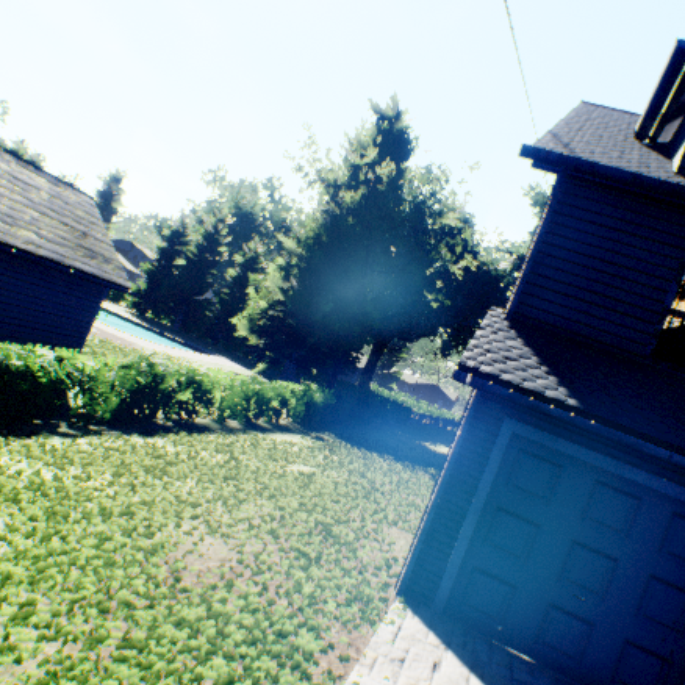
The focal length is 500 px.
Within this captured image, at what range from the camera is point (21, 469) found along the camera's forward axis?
8.33 m

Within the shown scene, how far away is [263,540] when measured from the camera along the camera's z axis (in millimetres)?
7908

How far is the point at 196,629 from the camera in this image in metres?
5.15

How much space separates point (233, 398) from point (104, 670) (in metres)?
14.1

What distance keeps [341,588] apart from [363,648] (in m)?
1.24

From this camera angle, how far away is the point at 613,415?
570cm

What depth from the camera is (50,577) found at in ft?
18.4

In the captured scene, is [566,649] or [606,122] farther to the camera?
[606,122]

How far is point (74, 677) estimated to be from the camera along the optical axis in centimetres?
416

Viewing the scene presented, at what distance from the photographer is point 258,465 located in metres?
13.1

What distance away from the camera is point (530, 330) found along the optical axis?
7.10 metres

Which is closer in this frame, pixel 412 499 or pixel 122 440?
pixel 122 440

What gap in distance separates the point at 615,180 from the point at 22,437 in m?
11.2

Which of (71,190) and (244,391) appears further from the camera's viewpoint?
(244,391)

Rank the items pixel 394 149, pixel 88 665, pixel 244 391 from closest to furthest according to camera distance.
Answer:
pixel 88 665 < pixel 244 391 < pixel 394 149

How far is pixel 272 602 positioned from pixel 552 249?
20.2 ft

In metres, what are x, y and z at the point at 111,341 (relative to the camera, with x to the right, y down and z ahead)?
(-12.33, 0.01, 28.58)

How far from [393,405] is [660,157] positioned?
1445 inches

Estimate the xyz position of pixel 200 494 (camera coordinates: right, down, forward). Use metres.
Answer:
(-2.51, 2.77, 9.29)

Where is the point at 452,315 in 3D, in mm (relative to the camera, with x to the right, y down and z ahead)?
(14318, -3432, 63094)

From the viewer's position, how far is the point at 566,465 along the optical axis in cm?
686

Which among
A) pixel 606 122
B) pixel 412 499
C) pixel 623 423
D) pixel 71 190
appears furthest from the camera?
pixel 71 190

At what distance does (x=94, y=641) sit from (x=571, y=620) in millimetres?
5812
